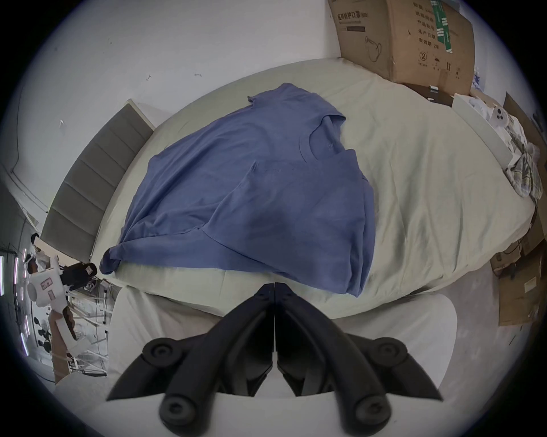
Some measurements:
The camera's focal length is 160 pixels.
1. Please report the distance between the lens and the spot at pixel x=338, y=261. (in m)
0.160 m.
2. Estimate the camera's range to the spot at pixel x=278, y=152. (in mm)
278 mm.
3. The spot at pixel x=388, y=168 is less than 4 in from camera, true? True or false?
False.
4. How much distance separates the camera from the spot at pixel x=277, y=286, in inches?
3.9 in.
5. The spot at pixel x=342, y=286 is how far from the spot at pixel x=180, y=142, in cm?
61.6 cm.
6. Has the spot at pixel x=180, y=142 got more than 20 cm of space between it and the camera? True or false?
True.
